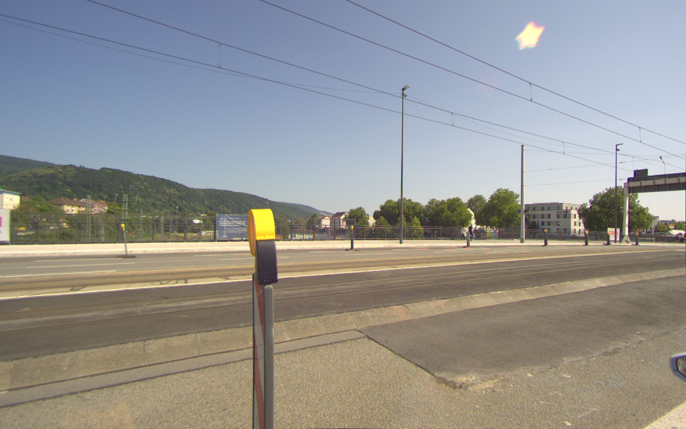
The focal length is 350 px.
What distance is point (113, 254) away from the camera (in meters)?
16.5

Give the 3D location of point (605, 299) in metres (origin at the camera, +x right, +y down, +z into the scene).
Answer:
(4.95, 1.50, 6.69)

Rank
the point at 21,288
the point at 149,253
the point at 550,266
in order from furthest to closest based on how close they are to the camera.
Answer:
1. the point at 149,253
2. the point at 550,266
3. the point at 21,288

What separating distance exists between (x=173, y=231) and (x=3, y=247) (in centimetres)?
866

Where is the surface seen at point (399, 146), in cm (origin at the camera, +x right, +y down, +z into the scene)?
(447, -558, 2882)

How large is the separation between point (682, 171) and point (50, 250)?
60151mm

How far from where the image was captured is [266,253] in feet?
54.9

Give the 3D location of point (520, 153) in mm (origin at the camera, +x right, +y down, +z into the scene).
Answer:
(18087, -6278, 36433)

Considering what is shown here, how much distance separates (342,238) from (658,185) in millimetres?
41915

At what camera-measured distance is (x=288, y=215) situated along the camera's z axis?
28446mm

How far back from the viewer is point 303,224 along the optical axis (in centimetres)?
2914

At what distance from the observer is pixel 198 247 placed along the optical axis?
20.4m

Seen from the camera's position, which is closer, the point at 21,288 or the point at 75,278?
the point at 21,288

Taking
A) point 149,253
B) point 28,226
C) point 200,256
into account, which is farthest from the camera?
point 28,226

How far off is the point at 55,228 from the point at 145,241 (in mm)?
4991

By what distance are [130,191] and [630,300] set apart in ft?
145

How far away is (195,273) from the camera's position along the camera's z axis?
328 inches

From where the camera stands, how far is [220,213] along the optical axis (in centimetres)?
2586

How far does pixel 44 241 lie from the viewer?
2098cm

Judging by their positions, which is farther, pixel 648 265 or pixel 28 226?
pixel 28 226

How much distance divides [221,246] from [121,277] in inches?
542

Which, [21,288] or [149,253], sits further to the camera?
[149,253]

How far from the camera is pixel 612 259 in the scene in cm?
1268
